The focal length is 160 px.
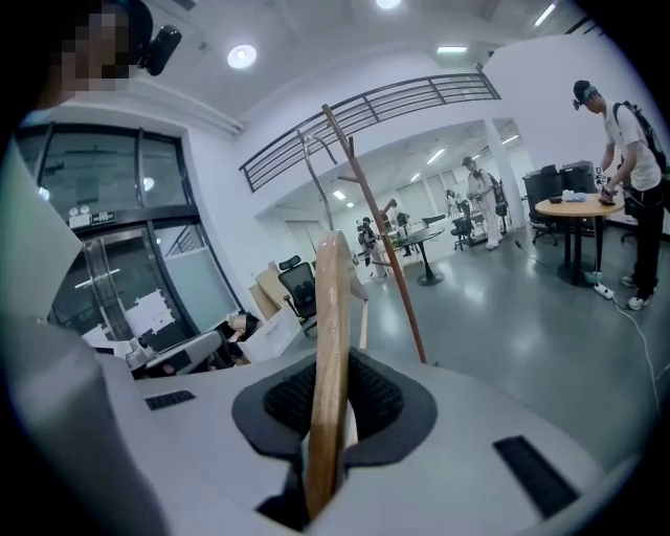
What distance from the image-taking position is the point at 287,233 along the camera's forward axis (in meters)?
4.61

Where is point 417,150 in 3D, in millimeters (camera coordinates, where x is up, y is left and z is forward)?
(3075, -2050, 3274)

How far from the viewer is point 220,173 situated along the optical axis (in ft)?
8.87

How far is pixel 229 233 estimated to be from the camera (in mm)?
2671

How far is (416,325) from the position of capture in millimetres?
763

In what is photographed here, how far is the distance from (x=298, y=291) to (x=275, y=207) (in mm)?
2661

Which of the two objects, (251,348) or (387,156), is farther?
(387,156)

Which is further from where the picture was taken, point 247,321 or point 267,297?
point 267,297

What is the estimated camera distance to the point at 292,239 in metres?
4.81

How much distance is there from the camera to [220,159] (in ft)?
8.99

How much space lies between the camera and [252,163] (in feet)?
10.69

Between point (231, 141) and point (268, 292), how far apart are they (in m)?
4.23

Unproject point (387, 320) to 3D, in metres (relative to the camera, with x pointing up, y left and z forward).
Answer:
(-0.712, -0.689, 2.070)

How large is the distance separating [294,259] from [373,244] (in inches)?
94.33

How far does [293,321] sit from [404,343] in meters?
1.97

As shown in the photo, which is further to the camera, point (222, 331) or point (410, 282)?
point (410, 282)

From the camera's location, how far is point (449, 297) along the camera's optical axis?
1.81m
